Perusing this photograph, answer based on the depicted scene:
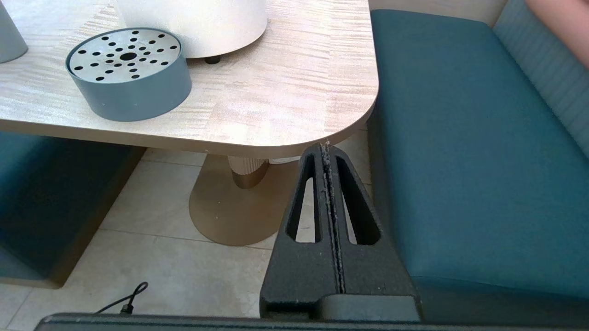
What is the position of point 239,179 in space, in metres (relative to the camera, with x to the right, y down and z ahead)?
(-0.199, 0.051, 1.096)

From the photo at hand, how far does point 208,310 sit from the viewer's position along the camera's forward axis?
2.836 feet

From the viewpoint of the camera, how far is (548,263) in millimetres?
517

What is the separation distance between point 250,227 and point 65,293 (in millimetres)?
588

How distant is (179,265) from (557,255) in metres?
0.950

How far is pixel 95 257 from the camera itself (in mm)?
963

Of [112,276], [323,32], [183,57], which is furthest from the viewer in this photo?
[112,276]

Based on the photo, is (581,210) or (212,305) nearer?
(581,210)

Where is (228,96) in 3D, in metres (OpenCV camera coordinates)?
(-0.078, -0.085, 0.359)

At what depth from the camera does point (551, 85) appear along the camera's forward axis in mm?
815

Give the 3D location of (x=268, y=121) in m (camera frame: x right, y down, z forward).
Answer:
(-0.028, -0.050, 0.328)

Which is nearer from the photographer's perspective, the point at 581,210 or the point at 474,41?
the point at 581,210

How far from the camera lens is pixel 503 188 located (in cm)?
60.1

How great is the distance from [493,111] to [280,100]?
26.02 inches

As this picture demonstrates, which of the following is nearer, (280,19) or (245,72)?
(245,72)

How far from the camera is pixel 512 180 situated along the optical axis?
0.616 metres

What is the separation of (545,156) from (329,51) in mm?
587

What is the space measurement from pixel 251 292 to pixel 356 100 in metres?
0.737

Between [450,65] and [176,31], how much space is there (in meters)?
0.816

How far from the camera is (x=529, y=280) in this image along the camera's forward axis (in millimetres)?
505

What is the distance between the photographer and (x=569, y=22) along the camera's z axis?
738mm

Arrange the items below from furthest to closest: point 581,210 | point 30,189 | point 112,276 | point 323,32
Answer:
1. point 112,276
2. point 30,189
3. point 581,210
4. point 323,32

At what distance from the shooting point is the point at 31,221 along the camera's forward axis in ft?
2.433
